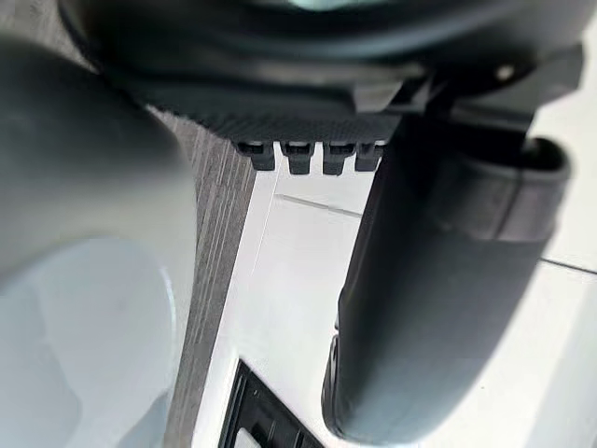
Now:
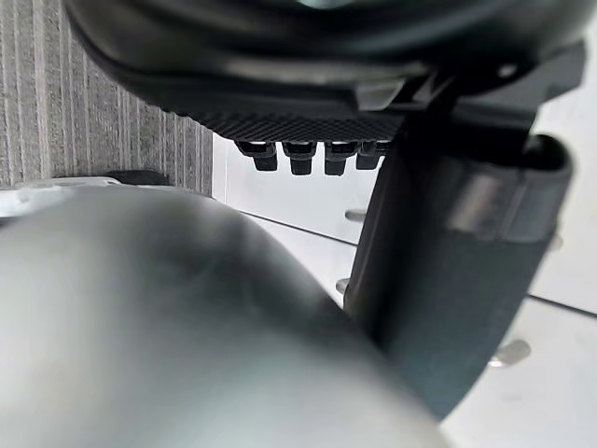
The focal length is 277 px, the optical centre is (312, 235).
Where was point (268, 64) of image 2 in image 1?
on the gripper
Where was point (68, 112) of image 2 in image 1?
hidden
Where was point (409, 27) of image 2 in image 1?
on the gripper
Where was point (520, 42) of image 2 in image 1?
on the gripper
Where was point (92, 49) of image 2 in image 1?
on the gripper
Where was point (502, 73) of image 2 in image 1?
on the gripper
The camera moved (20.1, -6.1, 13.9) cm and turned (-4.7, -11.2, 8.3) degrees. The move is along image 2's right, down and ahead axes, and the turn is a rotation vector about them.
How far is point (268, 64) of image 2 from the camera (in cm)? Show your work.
Same point in image 1: it moves with the camera, so can't triangulate
Estimated depth ≈ 3.9 cm
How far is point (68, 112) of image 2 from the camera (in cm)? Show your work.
Same point in image 1: hidden, so can't triangulate
Estimated depth ≈ 49.7 cm
